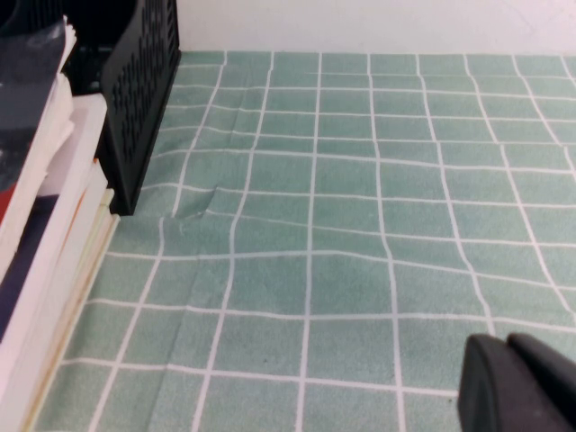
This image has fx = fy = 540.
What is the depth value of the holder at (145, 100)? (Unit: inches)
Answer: The camera is 16.3 in from the holder at (145, 100).
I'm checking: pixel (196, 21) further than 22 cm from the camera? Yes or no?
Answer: yes
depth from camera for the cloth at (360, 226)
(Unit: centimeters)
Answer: About 36.4 cm from the camera.
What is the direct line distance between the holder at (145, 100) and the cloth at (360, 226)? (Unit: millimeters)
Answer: About 189 mm apart.
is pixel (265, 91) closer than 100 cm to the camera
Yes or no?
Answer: yes
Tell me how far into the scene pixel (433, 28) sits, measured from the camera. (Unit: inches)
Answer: 21.5 in or so.
